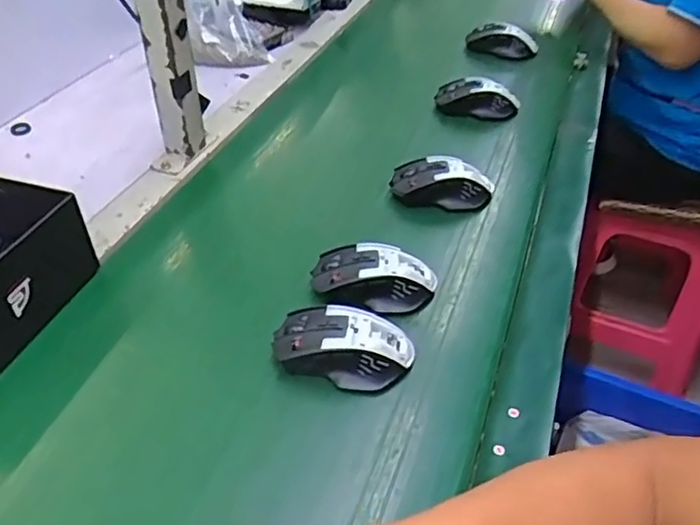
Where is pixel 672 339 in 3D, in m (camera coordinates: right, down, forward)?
(0.683, 0.164, 1.306)

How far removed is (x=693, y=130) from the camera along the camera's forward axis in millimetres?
1074

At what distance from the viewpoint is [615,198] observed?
115.9 centimetres

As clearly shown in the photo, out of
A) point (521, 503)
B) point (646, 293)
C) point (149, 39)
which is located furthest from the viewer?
point (646, 293)

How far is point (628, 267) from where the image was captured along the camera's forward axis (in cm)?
155.7

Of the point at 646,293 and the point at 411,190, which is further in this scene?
the point at 646,293

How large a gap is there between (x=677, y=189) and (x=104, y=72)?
1.011 m

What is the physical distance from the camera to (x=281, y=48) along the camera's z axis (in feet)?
3.288

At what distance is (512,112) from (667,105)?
14.75 inches

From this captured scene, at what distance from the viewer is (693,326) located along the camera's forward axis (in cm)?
128.6

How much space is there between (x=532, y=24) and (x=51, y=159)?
3.235ft

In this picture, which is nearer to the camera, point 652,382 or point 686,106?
point 686,106

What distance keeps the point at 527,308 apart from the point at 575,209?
19.0 cm

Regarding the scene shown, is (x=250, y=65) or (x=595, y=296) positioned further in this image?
(x=595, y=296)

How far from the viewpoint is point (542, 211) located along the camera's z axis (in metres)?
0.707

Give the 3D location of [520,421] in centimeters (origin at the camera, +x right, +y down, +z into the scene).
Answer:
(13.4, 12.5, 48.5)

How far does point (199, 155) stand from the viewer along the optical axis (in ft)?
2.509

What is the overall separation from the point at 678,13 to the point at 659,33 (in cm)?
3.9

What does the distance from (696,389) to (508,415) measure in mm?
1076

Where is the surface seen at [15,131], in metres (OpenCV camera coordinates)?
(-0.436, -0.170, 0.806)

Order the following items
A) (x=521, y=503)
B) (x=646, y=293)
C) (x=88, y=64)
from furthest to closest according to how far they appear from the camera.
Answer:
(x=646, y=293)
(x=88, y=64)
(x=521, y=503)

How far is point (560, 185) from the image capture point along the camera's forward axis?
75.1 cm

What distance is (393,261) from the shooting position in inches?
22.76
